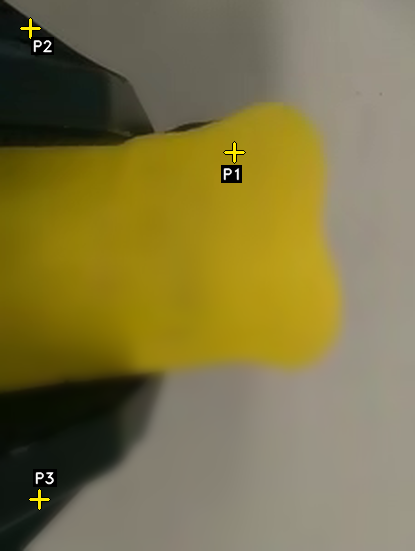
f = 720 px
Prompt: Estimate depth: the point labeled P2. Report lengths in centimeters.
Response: 6.7 centimeters.

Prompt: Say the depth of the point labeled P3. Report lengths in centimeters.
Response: 7.0 centimeters.

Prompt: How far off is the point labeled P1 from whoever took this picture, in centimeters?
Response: 9.3 centimeters.

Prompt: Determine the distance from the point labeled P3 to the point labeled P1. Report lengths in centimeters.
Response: 4.7 centimeters.

